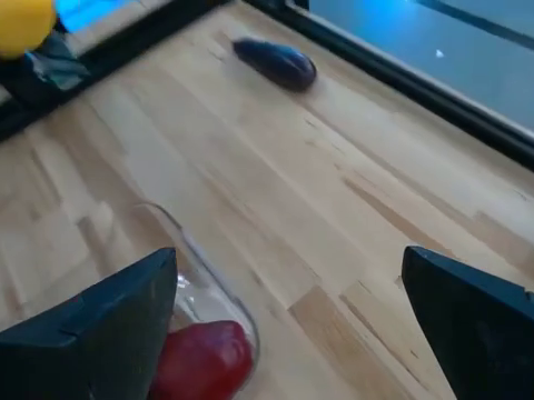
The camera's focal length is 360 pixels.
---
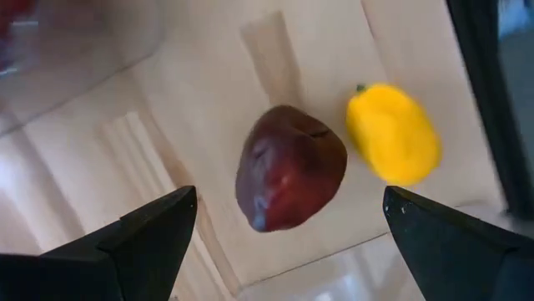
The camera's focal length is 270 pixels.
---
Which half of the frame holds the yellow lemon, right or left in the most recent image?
right
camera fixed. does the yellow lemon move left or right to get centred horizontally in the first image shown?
right
